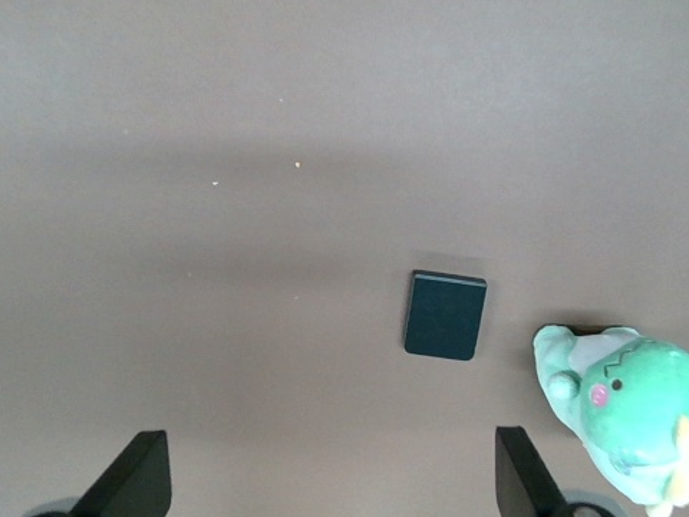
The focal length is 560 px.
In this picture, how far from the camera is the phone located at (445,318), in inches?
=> 21.7 inches.
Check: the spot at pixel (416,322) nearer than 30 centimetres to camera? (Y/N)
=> N.
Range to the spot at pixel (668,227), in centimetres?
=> 51.2 centimetres.
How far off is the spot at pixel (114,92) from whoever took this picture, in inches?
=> 20.8 inches.
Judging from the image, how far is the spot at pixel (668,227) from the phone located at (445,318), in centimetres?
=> 22.9 centimetres.
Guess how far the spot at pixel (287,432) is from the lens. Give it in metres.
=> 0.608 metres.
